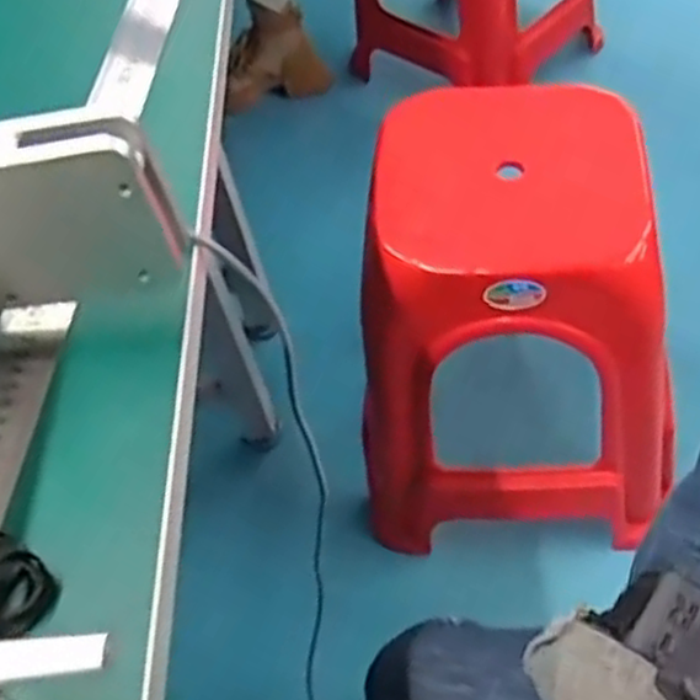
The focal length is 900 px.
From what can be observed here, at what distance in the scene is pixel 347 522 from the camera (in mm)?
1245

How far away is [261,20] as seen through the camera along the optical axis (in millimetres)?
1803

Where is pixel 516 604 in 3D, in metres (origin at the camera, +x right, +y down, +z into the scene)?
(0.219, 0.330, 1.156)

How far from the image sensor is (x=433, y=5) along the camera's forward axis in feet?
6.26

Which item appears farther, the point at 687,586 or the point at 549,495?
the point at 549,495

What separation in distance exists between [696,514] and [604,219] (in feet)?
1.86

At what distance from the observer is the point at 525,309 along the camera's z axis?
87.4cm

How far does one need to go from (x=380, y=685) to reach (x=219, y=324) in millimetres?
662

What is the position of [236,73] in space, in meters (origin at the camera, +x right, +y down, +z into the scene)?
(-0.212, -0.545, 1.809)

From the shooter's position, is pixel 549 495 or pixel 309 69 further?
pixel 309 69

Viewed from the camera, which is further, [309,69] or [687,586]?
[309,69]

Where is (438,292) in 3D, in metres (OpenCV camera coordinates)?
(0.090, -0.057, 0.885)

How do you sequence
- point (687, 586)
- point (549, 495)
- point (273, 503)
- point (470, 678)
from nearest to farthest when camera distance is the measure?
point (687, 586)
point (470, 678)
point (549, 495)
point (273, 503)

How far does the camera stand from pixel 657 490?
110.5 centimetres

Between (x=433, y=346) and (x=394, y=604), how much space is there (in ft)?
1.31

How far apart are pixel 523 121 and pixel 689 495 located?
68.8 cm

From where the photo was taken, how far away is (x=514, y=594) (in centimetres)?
116.1

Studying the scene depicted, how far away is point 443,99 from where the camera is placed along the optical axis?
1.01 metres

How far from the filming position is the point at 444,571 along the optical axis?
3.865 feet

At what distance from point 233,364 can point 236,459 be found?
0.13 meters

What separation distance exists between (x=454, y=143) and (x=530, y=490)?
430mm

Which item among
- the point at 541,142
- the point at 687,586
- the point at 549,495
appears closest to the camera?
the point at 687,586

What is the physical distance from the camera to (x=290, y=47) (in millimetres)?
1820
